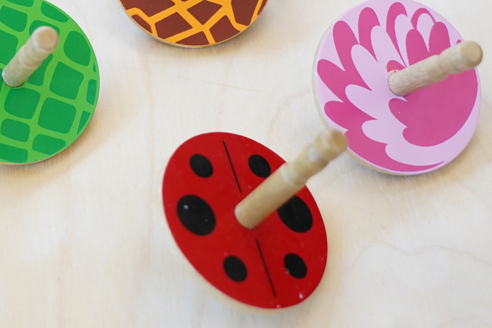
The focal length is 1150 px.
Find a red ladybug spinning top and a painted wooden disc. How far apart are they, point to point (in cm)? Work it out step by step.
Red ladybug spinning top: at (250, 217), depth ≈ 34.2 cm
Painted wooden disc: at (373, 98), depth ≈ 38.6 cm
Gap across the image ≈ 5.8 cm
Depth gap = 38.6 − 34.2 = 4.4 cm
Total distance = √(gap across the image² + depth gap²) = √(5.8² + 4.4²) = 7.3 cm
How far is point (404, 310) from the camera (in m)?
0.363
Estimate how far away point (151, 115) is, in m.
0.391
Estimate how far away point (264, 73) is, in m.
0.401
